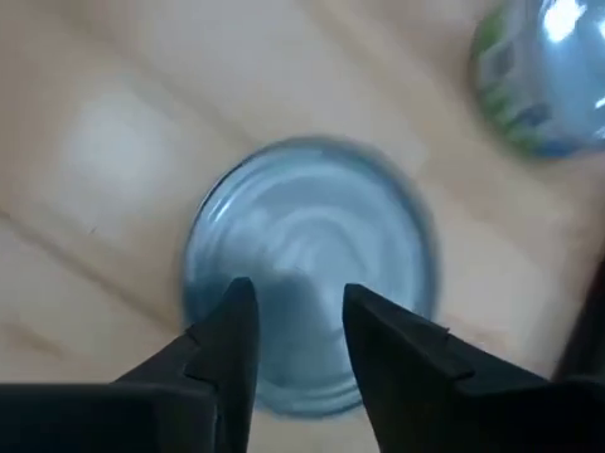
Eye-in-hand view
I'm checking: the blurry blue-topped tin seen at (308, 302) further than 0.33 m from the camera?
No.
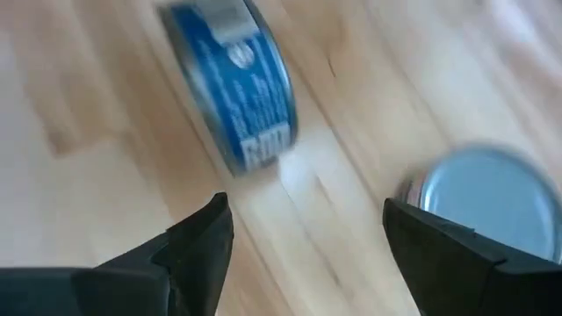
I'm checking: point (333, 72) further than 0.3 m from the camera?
No.
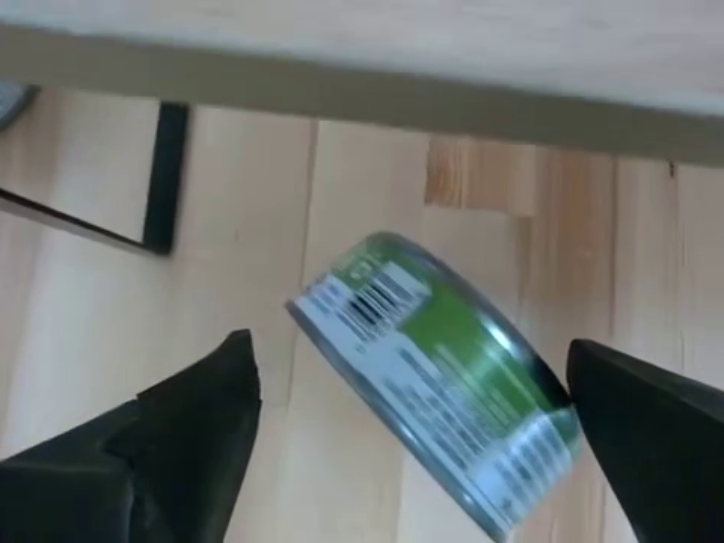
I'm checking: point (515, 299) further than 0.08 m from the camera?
Yes.
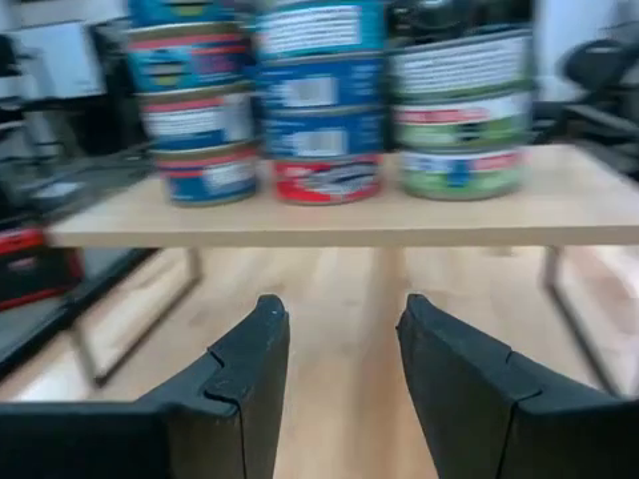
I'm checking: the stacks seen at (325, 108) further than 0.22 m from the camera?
Yes.
